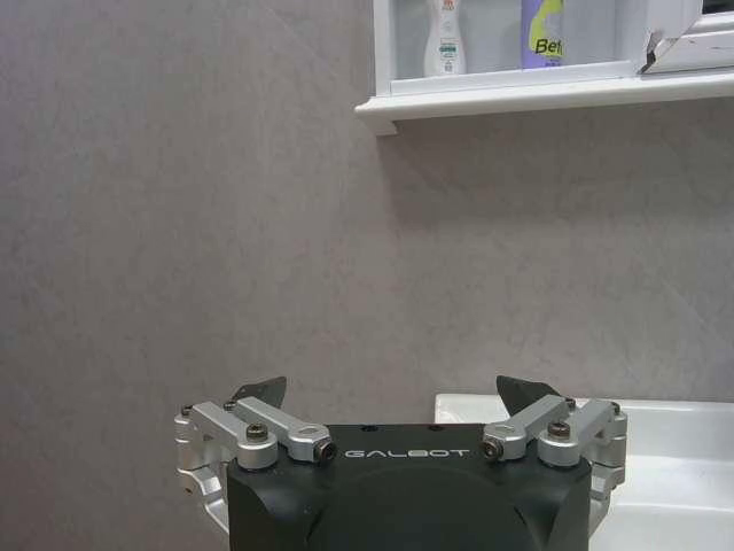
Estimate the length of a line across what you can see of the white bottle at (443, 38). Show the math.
Physical span ≈ 3.7 cm
Opposite edges: (429, 38), (461, 38)
Span in the image = 461 − 429 = 32 px
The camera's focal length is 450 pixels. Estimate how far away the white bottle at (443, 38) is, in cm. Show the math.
Depth = focal length × physical span / span in the image = 450 × 3.7 / 32 = 52.0 cm
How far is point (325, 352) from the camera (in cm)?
67.3
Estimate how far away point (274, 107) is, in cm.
63.6
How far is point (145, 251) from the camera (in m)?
0.704
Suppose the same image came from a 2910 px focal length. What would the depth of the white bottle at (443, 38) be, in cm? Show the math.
Depth = focal length × physical span / span in the image = 2910 × 3.7 / 32 = 336.5 cm
